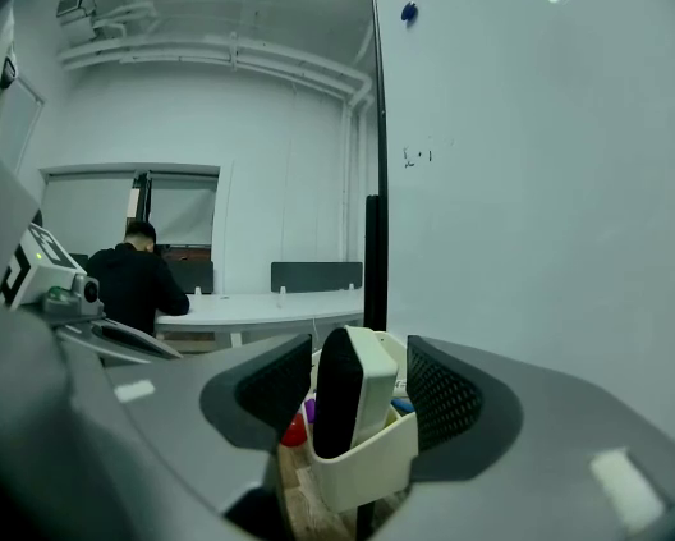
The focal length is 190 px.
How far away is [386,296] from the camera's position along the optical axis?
0.220 meters

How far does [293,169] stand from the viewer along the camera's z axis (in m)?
1.564

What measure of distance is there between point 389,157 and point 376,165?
1891mm

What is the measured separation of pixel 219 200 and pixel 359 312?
4.491ft

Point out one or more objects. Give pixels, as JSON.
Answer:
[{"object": "box", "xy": [377, 470]}, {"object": "eraser", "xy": [336, 390]}]

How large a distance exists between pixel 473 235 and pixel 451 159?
6.1 centimetres

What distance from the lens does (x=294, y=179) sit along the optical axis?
1581 millimetres

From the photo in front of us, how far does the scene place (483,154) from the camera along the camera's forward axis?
0.286 ft

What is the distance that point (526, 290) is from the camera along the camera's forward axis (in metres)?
0.073

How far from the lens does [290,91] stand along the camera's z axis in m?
1.440

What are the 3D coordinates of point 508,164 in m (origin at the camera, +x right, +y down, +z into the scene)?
(0.094, -0.057, 0.073)

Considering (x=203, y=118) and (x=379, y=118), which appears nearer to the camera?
(x=379, y=118)

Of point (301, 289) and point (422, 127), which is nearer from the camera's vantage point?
point (422, 127)

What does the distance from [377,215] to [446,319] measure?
146 mm

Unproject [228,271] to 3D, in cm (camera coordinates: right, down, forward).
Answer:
(-86.9, 2.4, 145.9)

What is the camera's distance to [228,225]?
1.429 m

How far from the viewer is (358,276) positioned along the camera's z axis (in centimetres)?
175.6
